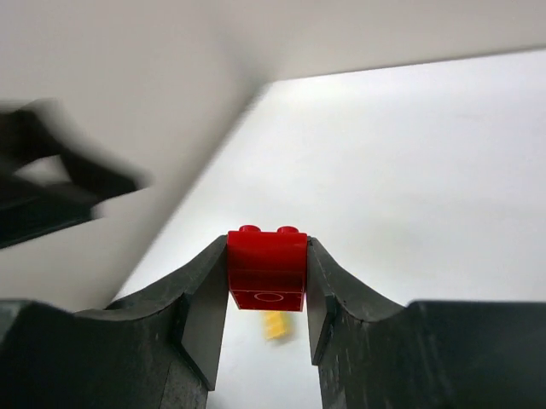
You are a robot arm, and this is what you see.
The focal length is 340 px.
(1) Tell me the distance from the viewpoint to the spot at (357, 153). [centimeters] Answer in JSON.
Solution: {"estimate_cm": 58.5}
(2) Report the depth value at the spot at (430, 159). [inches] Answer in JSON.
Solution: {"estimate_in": 19.6}
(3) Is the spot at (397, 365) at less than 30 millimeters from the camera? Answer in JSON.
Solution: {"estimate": false}
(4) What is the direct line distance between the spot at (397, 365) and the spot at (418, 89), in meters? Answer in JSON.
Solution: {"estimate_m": 0.638}
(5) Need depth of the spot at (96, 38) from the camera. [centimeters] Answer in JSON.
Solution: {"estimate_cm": 74.8}
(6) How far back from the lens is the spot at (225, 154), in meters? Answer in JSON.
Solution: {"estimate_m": 0.819}
